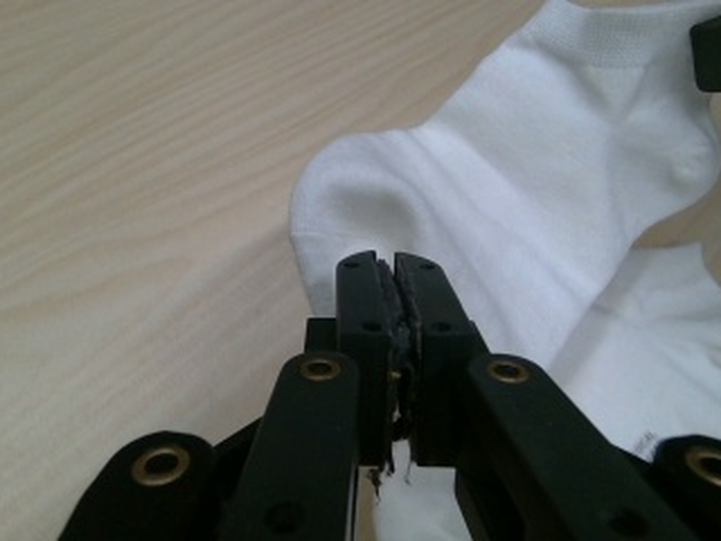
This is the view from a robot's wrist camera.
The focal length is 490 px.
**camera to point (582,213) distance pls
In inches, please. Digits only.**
6.4

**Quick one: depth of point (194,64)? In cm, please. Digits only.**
23.6

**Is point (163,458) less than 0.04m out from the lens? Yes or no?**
No.

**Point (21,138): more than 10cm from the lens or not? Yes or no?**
Yes.

